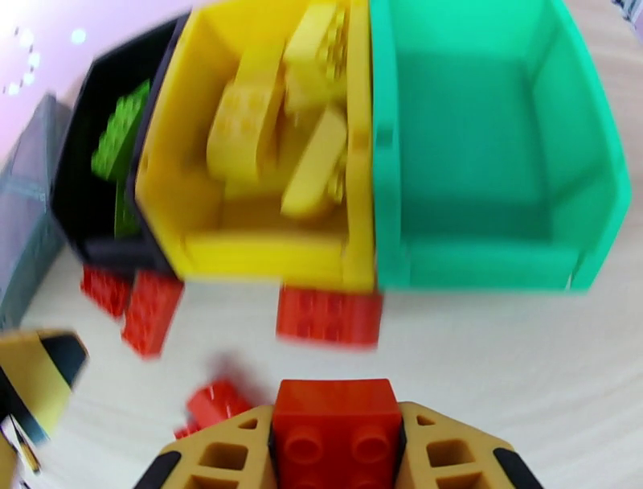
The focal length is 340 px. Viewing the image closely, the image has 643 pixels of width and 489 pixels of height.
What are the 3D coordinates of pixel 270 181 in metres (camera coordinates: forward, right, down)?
(0.219, -0.040, -0.047)

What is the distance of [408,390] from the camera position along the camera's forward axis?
18.6cm

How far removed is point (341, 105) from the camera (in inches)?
7.41

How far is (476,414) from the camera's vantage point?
0.174m

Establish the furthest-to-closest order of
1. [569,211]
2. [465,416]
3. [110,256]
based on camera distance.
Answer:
[110,256], [465,416], [569,211]

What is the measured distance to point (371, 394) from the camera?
83 millimetres

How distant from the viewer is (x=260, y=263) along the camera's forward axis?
6.92 inches

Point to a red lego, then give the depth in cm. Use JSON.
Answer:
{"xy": [336, 412], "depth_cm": 7.4}

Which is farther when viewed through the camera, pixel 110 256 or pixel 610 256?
pixel 110 256

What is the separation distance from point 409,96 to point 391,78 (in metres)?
0.087

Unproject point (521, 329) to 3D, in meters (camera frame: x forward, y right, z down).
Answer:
(0.175, 0.114, 0.046)

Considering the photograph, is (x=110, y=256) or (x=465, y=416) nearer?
(x=465, y=416)

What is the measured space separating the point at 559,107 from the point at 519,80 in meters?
0.057

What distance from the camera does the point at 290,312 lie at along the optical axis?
0.191 metres

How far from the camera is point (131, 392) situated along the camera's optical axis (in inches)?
9.25

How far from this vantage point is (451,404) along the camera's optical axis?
17.9 centimetres

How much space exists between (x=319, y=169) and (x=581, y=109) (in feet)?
0.489

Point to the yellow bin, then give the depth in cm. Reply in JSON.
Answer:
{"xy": [241, 256], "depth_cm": 17.6}

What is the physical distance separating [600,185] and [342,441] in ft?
0.497
